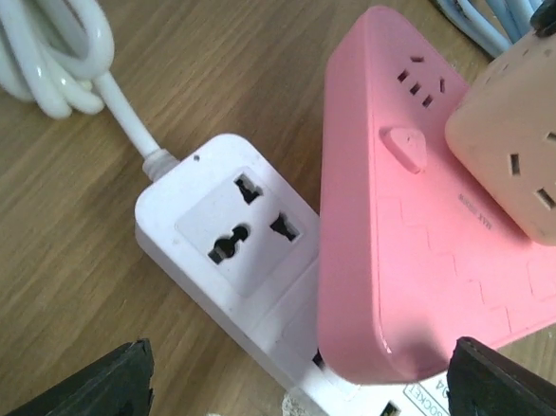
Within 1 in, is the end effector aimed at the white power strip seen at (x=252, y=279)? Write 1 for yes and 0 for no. 1
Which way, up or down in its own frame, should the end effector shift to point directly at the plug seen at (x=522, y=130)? Go up.
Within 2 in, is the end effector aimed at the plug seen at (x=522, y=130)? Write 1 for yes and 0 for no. 0
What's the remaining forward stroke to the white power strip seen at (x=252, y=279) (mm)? 33 mm.
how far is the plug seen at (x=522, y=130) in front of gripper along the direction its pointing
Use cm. The plug seen at (x=522, y=130) is 3.3 cm ahead.
